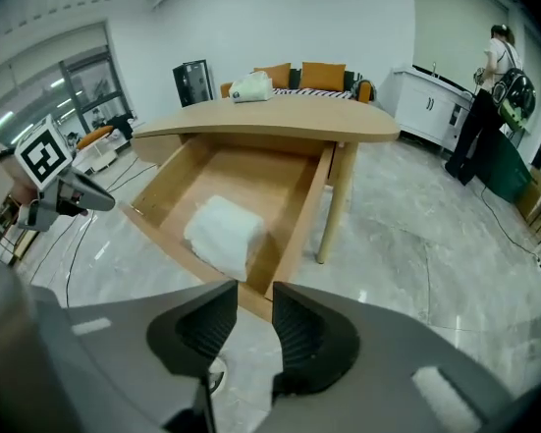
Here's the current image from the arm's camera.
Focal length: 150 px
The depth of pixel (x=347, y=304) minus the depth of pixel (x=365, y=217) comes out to -58.5 cm.
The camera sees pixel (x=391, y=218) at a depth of 64.3 cm.
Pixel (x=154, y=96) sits 197.5 cm from the camera.
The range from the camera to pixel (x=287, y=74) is 145.3 cm.
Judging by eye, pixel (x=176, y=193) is 31.5 cm from the camera.
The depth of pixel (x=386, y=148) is 116.9 cm.
